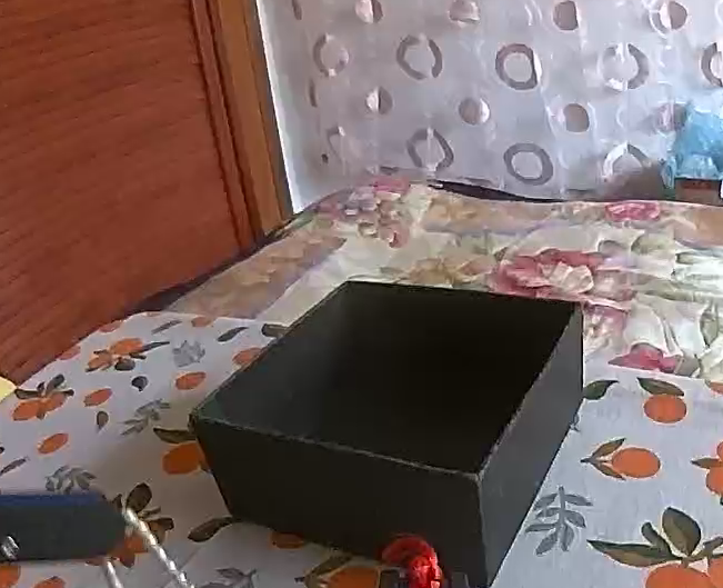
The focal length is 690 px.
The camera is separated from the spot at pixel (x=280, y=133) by 2.478 metres.
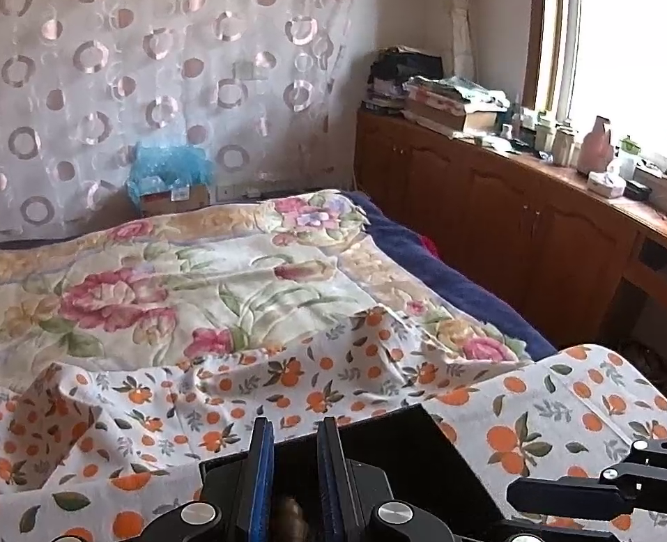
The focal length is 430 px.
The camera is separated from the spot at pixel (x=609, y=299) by 1.158 metres.
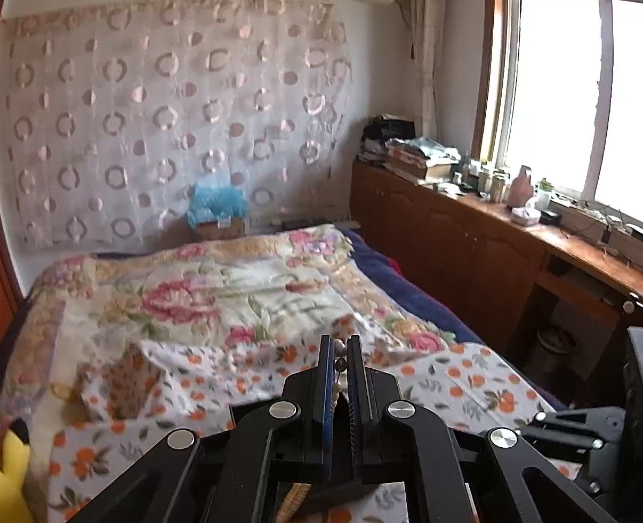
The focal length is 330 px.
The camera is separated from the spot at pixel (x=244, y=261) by 1.324 metres.
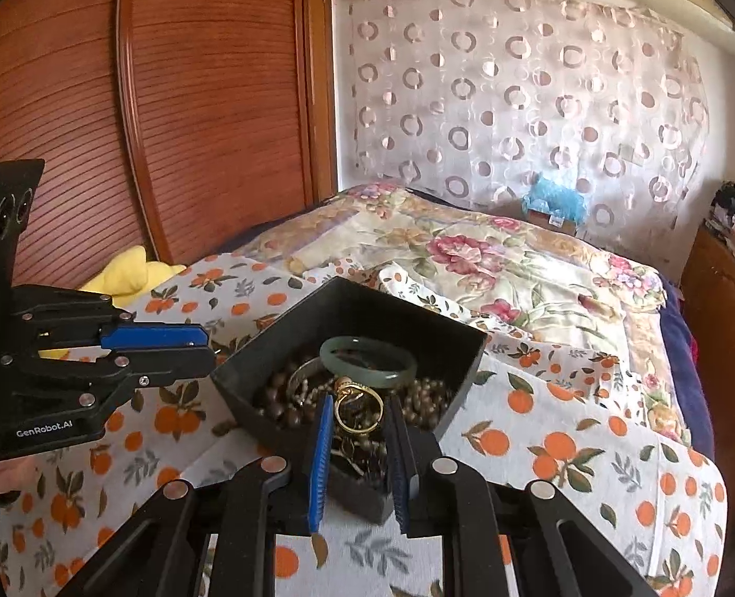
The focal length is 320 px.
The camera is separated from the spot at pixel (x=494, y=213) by 1.865 metres.
